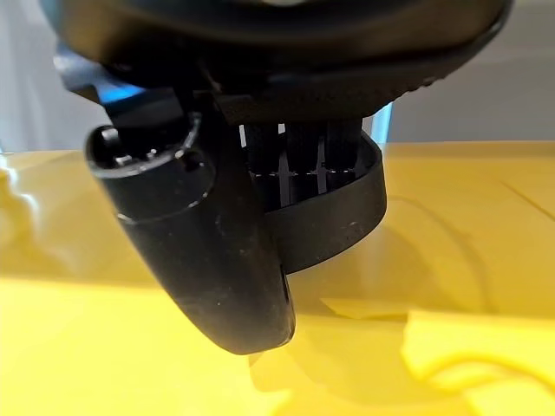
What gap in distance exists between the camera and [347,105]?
6.8 cm

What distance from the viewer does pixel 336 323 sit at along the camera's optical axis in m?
0.123

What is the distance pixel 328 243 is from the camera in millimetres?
82

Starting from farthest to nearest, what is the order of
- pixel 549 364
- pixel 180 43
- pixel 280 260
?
pixel 549 364, pixel 280 260, pixel 180 43

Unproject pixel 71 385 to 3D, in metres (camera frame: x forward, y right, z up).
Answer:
(0.107, -0.085, -0.069)

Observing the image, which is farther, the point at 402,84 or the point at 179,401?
the point at 179,401

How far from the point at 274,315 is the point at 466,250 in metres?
0.151

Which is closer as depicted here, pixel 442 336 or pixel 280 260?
pixel 280 260

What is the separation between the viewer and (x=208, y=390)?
0.334 feet

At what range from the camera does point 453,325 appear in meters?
0.119

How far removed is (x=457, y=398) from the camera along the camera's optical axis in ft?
0.303

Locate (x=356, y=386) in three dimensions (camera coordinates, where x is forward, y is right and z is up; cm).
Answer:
(9.8, 3.0, -6.3)

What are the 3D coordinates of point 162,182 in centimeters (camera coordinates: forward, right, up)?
(4.8, -2.1, 0.6)

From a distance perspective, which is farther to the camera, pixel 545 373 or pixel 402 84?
pixel 545 373

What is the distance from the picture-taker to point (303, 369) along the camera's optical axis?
0.106 meters

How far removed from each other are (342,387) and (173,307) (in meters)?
0.092

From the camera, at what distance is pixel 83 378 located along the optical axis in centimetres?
10.9

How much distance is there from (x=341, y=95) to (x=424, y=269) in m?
0.126

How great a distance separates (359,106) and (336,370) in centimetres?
9.7

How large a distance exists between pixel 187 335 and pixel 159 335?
0.014 metres

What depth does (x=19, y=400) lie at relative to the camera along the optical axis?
101 mm

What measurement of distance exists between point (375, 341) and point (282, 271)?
6.7cm

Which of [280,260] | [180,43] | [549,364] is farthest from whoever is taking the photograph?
[549,364]
